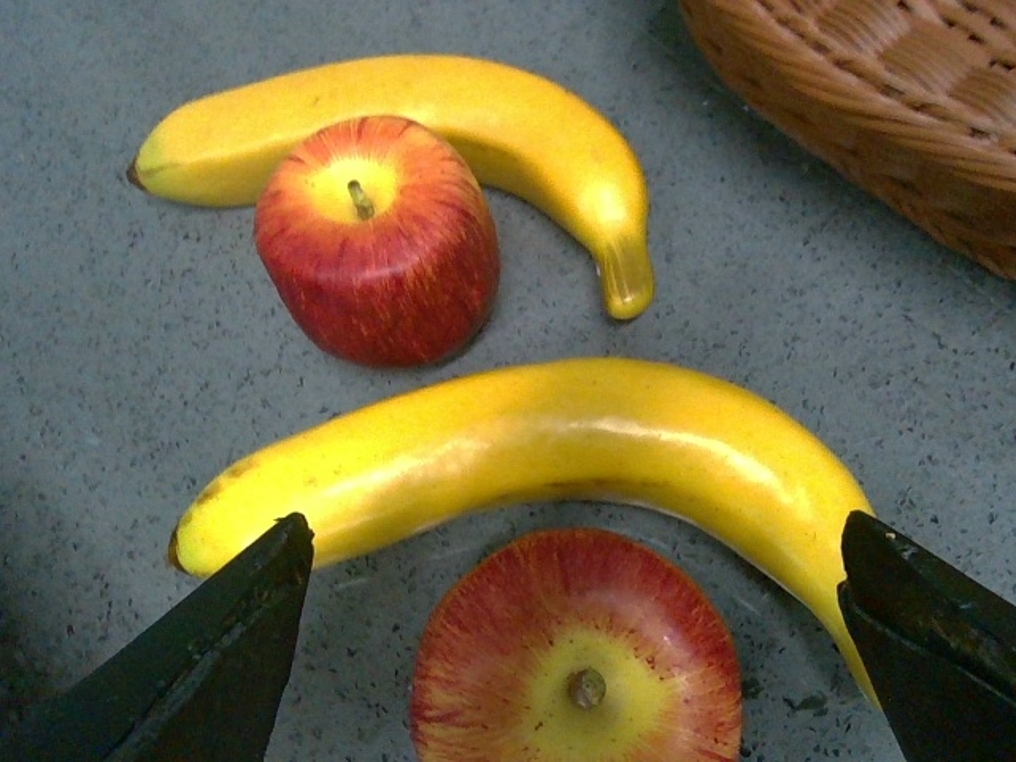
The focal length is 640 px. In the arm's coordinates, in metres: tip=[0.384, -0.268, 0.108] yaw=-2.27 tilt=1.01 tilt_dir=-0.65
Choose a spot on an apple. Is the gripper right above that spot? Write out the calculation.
Apple: pixel (577, 646)
Where the gripper would land: (558, 566)
Error right in the picture ≈ 0.004 m
Error up in the picture ≈ -0.015 m
Picture right, in the arm's axes = (cos(yaw), sin(yaw)) = (cos(-2.27), sin(-2.27)) = (-0.644, -0.765)
Picture up, in the arm's axes = (-sin(yaw), cos(yaw)) = (0.765, -0.644)
Move = error right · picture right + error up · picture up = 0.004 · (-0.644, -0.765) + (-0.015) · (0.765, -0.644) = (-0.014, 0.007) m
New position = tip + move = (0.384, -0.268) + (-0.014, 0.007) = (0.370, -0.261) m
Distance to move = √((-0.014)² + 0.007²) = 0.016 m
Lined up (within 0.02 m)? 0.016 < 0.02, so yes
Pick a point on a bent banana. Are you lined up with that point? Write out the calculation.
Bent banana: pixel (531, 138)
Where the gripper would land: (558, 566)
Error right in the picture ≈ -0.005 m
Error up in the picture ≈ 0.141 m
Picture right, in the arm's axes = (cos(yaw), sin(yaw)) = (cos(-2.27), sin(-2.27)) = (-0.644, -0.765)
Picture up, in the arm's axes = (-sin(yaw), cos(yaw)) = (0.765, -0.644)
Move = error right · picture right + error up · picture up = -0.005 · (-0.644, -0.765) + 0.141 · (0.765, -0.644) = (0.111, -0.087) m
New position = tip + move = (0.384, -0.268) + (0.111, -0.087) = (0.495, -0.355) m
Distance to move = √(0.111² + (-0.087)²) = 0.141 m
Lined up (within 0.02 m)? 0.141 ≥ 0.02, so no
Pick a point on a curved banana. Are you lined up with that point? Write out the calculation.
Curved banana: pixel (664, 437)
Where the gripper would land: (558, 566)
Error right in the picture ≈ 0.029 m
Error up in the picture ≈ 0.036 m
Picture right, in the arm's axes = (cos(yaw), sin(yaw)) = (cos(-2.27), sin(-2.27)) = (-0.644, -0.765)
Picture up, in the arm's axes = (-sin(yaw), cos(yaw)) = (0.765, -0.644)
Move = error right · picture right + error up · picture up = 0.029 · (-0.644, -0.765) + 0.036 · (0.765, -0.644) = (0.009, -0.045) m
New position = tip + move = (0.384, -0.268) + (0.009, -0.045) = (0.393, -0.313) m
Distance to move = √(0.009² + (-0.045)²) = 0.046 m
Lined up (within 0.02 m)? 0.046 ≥ 0.02, so no
